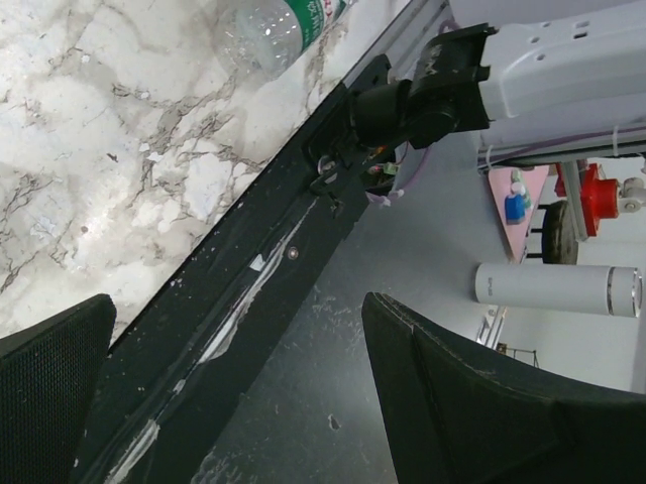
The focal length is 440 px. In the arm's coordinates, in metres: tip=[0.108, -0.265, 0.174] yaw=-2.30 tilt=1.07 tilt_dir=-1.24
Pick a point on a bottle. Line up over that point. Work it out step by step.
Bottle: at (267, 29)
Going straight down, the gripper lands at: (61, 275)
Gap right in the image: about 0.129 m
Gap up in the image: about 0.178 m
Image right, in the arm's axes = (cos(yaw), sin(yaw)) = (cos(-2.30), sin(-2.30)) = (-0.666, -0.746)
Image up, in the arm's axes = (-sin(yaw), cos(yaw)) = (0.746, -0.666)
Move = gap right * image right + gap up * image up = 0.129 * (-0.666, -0.746) + 0.178 * (0.746, -0.666) = (0.047, -0.215) m
New position = tip + move = (0.108, -0.265) + (0.047, -0.215) = (0.155, -0.480) m
Distance to move = sqrt(0.047^2 + (-0.215)^2) = 0.220 m
Already lined up (within 0.02 m)? 0.220 >= 0.02, so no
